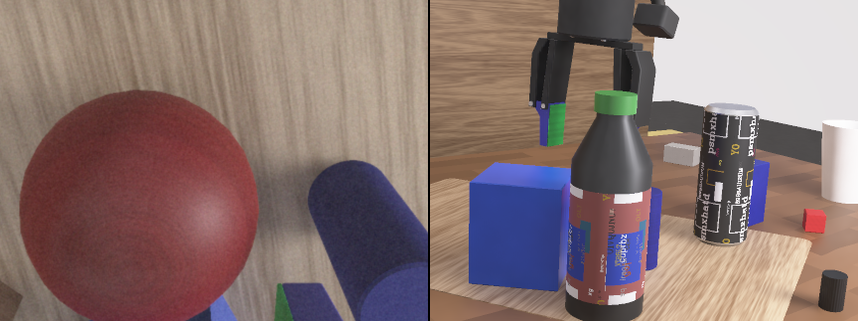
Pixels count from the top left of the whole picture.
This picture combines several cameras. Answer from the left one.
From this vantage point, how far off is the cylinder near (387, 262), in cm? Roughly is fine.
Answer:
15 centimetres
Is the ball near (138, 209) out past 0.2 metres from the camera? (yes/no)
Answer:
No
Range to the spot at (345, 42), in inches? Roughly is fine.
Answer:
8 inches
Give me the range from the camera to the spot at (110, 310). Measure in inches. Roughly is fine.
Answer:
6 inches
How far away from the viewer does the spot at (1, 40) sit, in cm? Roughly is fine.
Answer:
19 centimetres
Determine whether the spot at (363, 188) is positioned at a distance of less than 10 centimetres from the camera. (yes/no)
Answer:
No
